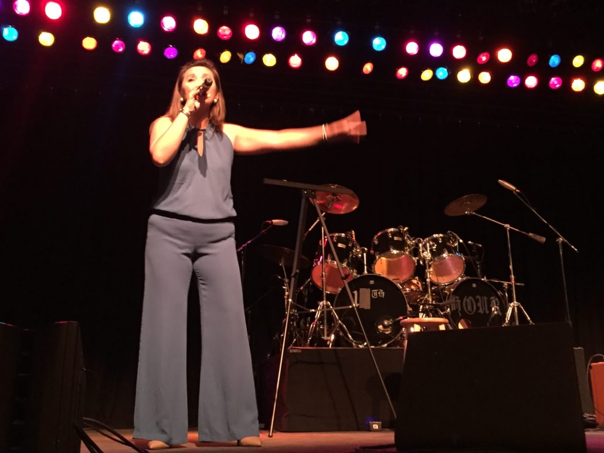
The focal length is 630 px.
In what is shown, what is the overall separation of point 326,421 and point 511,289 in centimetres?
316

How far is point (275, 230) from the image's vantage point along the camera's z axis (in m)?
6.29

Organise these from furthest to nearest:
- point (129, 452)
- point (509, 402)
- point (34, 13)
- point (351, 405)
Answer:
point (34, 13) > point (351, 405) > point (129, 452) > point (509, 402)

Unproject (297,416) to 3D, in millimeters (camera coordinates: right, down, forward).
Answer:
(-29, 1244, 4094)

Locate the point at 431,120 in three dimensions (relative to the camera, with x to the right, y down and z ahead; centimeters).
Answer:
(138, -113, 668)

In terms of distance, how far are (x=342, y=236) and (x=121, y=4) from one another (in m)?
2.77

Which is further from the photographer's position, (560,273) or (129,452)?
(560,273)

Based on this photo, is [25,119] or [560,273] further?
[560,273]

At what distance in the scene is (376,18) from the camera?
5590 millimetres

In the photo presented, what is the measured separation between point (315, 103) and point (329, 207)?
1.32 metres

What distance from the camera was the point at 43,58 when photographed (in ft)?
17.9

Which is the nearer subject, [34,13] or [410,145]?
[34,13]

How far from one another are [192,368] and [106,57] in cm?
293

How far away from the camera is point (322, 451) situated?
2602 millimetres

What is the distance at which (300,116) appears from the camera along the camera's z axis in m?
6.39

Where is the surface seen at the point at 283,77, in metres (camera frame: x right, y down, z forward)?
(-0.18, -1.43, 6.02)

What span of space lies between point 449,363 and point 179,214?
1.40 m

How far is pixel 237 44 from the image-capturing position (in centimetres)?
552

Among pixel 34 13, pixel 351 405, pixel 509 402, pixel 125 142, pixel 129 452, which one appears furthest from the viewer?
pixel 125 142

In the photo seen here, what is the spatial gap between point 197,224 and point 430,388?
132 cm

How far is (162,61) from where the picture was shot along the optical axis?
18.1 ft

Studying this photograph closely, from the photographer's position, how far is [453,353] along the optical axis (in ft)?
6.57

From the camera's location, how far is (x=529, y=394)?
186 centimetres
